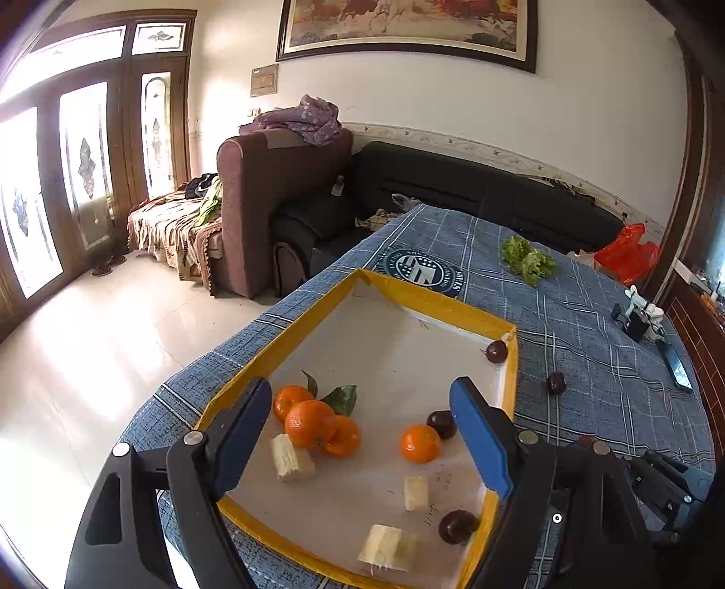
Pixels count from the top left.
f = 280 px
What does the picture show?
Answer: Robot grippers are held over a yellow-rimmed board with fruit and pale blocks on it, in a living room.
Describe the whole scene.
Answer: Two dark gripper arms with blue pads reach over a yellow-edged white board holding orange fruits, pale blocks and dark round objects. The board rests on a blue checked cloth, with leafy greens and a red plastic bag further back. Behind it are a black sofa, a framed picture on the wall and wooden doors with bright glass panels.
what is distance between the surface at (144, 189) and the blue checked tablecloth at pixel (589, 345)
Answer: approximately 3.298 m
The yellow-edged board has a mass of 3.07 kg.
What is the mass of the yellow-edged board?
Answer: 3.07 kg
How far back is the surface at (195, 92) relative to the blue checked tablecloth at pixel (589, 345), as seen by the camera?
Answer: approximately 1.570 m
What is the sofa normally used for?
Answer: Sitting and relaxing.
